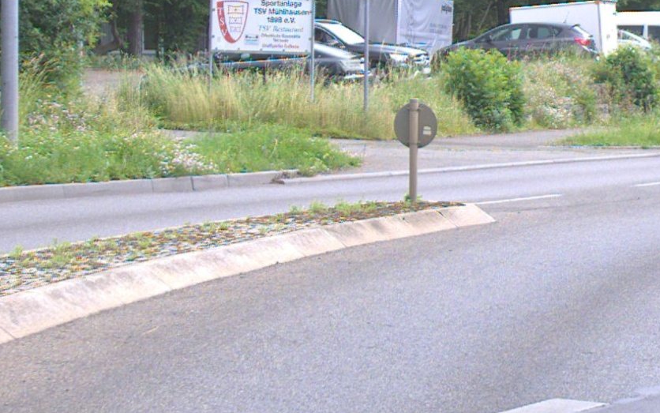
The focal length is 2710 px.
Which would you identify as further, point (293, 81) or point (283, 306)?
point (293, 81)

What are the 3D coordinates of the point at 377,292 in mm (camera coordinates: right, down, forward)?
(308, 552, 17540)

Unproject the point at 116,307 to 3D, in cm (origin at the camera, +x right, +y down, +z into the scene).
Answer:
(-120, 57, 1530)

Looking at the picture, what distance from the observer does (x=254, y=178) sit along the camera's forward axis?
101 ft

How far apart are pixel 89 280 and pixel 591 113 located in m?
43.4

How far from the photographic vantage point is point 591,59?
63.1 m

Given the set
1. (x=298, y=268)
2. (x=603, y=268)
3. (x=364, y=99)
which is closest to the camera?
(x=298, y=268)

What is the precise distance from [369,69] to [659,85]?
15175mm

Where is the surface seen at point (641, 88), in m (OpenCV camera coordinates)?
(7.37, -2.78, 63.73)

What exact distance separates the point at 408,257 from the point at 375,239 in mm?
589

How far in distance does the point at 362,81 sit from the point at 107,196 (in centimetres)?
2412

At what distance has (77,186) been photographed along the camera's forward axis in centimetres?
2685

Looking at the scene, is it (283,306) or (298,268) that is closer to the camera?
(283,306)

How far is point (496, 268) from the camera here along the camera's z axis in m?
19.6

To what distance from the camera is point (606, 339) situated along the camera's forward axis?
1502 centimetres

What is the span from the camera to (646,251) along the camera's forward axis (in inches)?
882

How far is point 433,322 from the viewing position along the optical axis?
1560 centimetres

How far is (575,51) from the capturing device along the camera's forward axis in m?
68.9

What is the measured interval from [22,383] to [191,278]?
186 inches

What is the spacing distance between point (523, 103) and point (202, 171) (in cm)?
2530

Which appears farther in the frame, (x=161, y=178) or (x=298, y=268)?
(x=161, y=178)

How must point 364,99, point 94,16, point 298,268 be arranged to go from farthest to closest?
point 364,99, point 94,16, point 298,268

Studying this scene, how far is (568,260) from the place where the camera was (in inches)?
815
